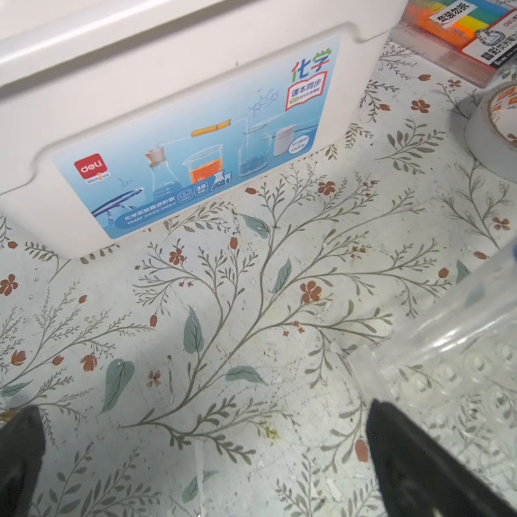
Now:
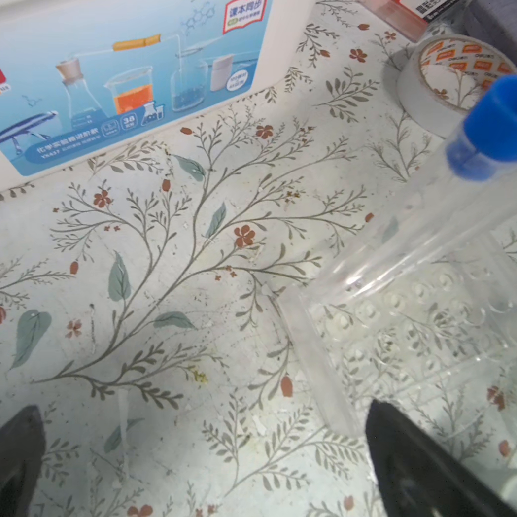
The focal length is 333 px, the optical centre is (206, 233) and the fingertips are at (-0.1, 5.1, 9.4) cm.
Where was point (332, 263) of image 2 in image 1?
[406, 322]
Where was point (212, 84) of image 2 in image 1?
[275, 150]
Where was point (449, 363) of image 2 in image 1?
out of view
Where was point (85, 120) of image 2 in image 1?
[165, 192]
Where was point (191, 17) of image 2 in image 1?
[258, 102]
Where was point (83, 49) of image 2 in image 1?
[167, 139]
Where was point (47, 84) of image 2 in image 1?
[137, 168]
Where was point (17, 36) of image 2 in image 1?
[119, 138]
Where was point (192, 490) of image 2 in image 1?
out of view
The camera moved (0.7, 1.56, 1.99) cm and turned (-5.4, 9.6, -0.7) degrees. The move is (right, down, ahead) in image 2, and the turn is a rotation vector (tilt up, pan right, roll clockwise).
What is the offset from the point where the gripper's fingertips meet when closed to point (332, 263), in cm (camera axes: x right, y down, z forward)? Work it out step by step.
In image 1: (406, 322)
Lens distortion: small, but non-square pixels can throw off triangulation
Depth ≈ 20.9 cm
Right of the camera = (x - centre x) * depth / focal length = (332 - 206) * 20.9 / 333 = 7.9 cm
Down from the camera = (y - centre y) * depth / focal length = (263 - 233) * 20.9 / 333 = 1.9 cm
From the fingertips = (right, down, depth) - fingertips = (7.9, 1.9, 20.9) - (-0.1, 5.1, 9.4) = (8.0, -3.2, 11.5) cm
Would the fingertips close on that exact spot? no
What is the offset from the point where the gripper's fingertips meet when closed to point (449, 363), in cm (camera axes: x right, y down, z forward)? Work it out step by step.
In image 1: out of view, so can't triangulate
Depth ≈ 20.6 cm
Right of the camera ≈ 15.1 cm
Down from the camera ≈ 7.6 cm
From the fingertips = (right, down, depth) - fingertips = (15.1, 7.6, 20.6) - (-0.1, 5.1, 9.4) = (15.2, 2.5, 11.2) cm
Would the fingertips close on that exact spot? no
